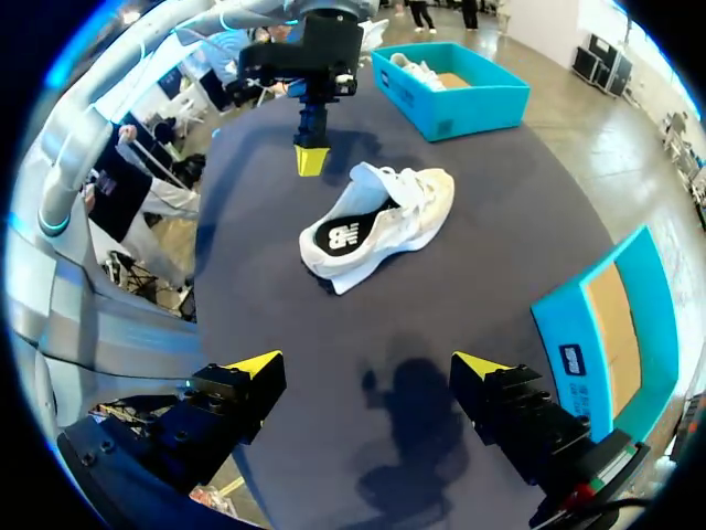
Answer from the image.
Operator: How much distance separates the camera from pixel x=483, y=329?
1. 25.8 inches
2. 13.0 inches
Robot: 2. 13.0 inches
Operator: Length of the straight line joining pixel x=233, y=189 and pixel x=507, y=396?
1. 57.1 inches
2. 122.0 inches
3. 12.5 inches
4. 26.7 inches
Robot: 4. 26.7 inches
Operator: depth of pixel x=233, y=189 relative to pixel x=466, y=431, how much more
1. 16.1 inches
2. 9.6 inches
3. 44.6 inches
4. 26.8 inches
Robot: 2. 9.6 inches
Operator: Compute the depth of pixel x=493, y=306 in camera coordinates.
1. 27.1 inches
2. 13.3 inches
Robot: 2. 13.3 inches
Operator: Which lies at the greater depth: pixel x=498, y=129 or pixel x=258, y=420?
1. pixel x=498, y=129
2. pixel x=258, y=420
Robot: 1. pixel x=498, y=129
Operator: What's the camera's distance to pixel x=507, y=396?
1. 1.4 inches
2. 2.6 inches
Robot: 2. 2.6 inches
